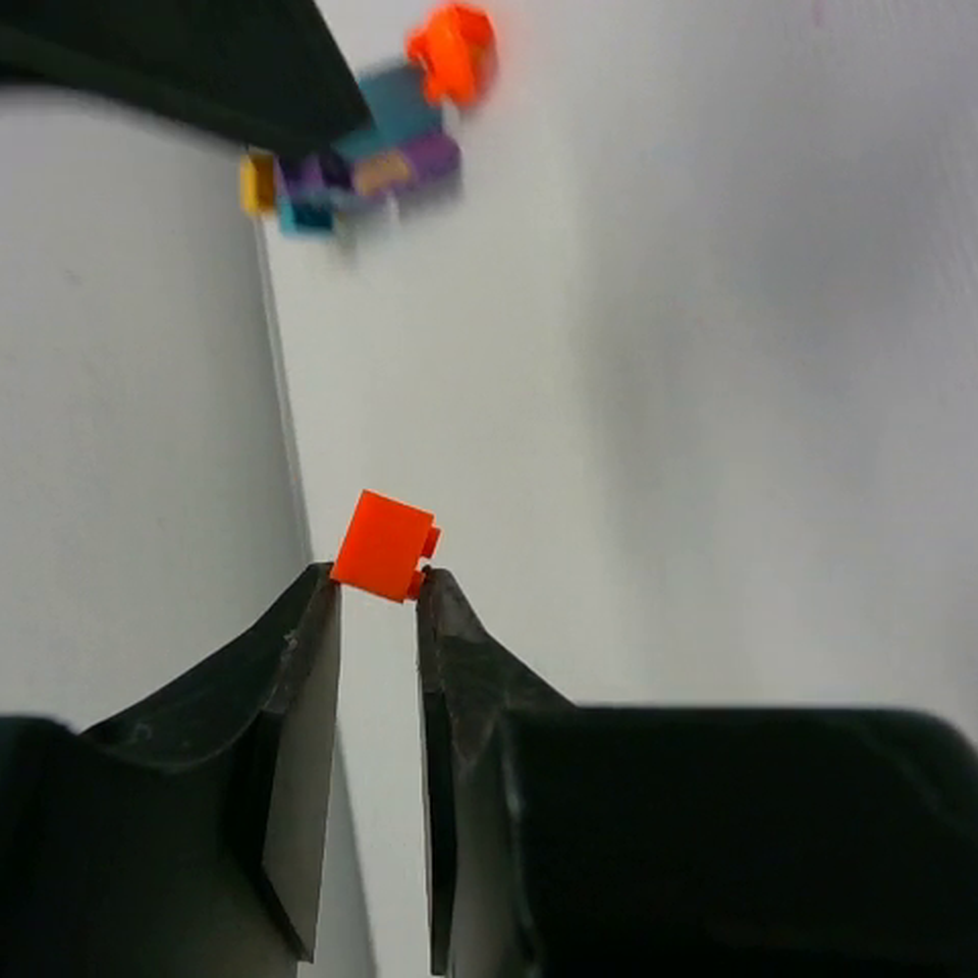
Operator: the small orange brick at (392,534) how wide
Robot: 1.3 cm
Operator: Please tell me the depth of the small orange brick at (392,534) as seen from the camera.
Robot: 13.4 cm
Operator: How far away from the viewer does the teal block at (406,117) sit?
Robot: 42.1 cm
